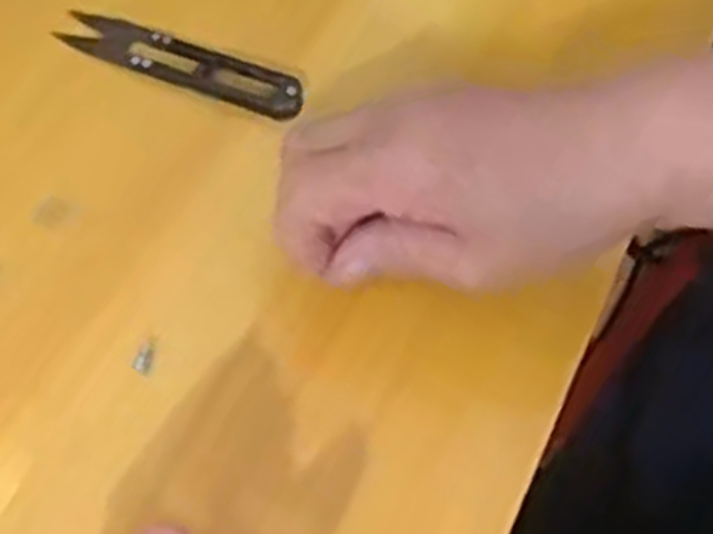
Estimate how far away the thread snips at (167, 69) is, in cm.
44.2
